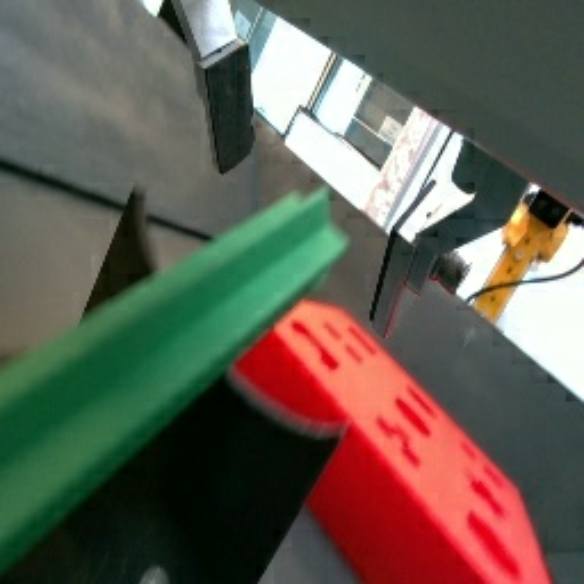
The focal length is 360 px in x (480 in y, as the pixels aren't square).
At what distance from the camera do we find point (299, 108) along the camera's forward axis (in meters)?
2.68

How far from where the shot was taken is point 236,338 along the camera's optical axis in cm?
11.6

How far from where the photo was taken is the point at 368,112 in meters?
2.66

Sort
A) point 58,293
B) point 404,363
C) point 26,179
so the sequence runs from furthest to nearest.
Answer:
point 404,363
point 26,179
point 58,293

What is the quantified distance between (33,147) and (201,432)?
10.15 inches

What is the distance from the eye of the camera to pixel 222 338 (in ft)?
0.38

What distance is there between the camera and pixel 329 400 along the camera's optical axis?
21.0cm

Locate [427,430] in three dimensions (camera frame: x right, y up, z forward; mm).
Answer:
(120, -87, 298)

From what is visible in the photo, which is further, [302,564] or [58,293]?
[58,293]

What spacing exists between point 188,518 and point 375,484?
0.347 feet

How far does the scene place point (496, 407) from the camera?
46.8 cm

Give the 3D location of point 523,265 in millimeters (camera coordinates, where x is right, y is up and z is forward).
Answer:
(354, 29, 524)

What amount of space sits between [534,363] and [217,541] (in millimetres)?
489

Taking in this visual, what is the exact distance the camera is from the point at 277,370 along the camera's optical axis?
0.23 meters

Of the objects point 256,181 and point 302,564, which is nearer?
point 302,564

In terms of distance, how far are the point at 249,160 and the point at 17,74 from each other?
0.37 meters

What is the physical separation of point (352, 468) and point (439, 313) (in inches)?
14.29

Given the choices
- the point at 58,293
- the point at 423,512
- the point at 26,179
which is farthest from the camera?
the point at 26,179

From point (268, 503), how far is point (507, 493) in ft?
0.96

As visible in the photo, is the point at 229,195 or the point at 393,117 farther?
the point at 393,117

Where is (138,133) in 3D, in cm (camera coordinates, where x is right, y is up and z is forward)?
(-16.1, 13.0, 38.6)

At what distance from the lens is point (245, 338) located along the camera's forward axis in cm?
11.8

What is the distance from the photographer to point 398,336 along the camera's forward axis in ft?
1.71
